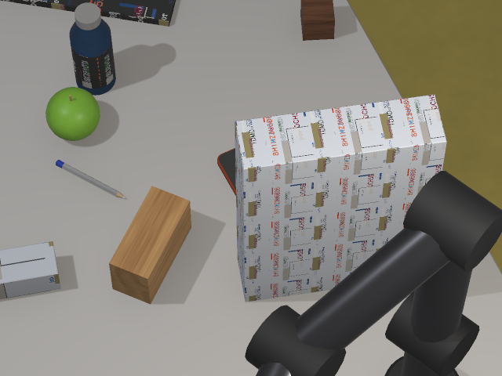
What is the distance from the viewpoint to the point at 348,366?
84.59 inches

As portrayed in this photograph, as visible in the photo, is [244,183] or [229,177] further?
[229,177]

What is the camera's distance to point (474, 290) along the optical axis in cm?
219.7

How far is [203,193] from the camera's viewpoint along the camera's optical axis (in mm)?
2262

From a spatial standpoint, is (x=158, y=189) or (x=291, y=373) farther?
(x=158, y=189)

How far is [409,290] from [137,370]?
457 millimetres

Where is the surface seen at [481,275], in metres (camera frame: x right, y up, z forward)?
(0.263, -0.100, 2.206)

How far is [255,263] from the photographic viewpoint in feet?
6.93

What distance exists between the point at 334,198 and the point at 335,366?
0.758 ft

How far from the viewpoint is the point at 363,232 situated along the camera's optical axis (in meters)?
2.09

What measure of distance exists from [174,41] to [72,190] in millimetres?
242

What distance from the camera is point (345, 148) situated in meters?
1.95

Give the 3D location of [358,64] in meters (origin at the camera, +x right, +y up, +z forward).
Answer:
(0.132, 0.151, 2.353)

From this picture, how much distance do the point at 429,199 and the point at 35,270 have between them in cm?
57.6

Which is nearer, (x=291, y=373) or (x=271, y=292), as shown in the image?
(x=291, y=373)

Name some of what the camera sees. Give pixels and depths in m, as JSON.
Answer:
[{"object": "bottle", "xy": [92, 50], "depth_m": 2.250}, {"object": "block", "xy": [150, 244], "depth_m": 2.157}]

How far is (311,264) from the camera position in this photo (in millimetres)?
2135

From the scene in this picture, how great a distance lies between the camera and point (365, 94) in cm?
233.2
